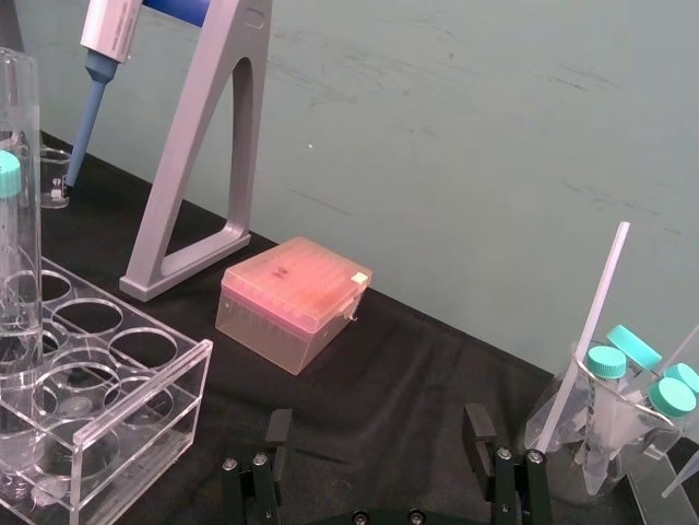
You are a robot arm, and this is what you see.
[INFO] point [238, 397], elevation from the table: 0cm.
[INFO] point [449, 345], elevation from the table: 0cm.
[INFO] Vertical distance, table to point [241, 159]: 10cm.
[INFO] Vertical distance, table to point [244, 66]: 19cm.
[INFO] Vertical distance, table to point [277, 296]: 5cm.
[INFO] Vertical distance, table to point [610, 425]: 7cm.
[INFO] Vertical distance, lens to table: 22cm.
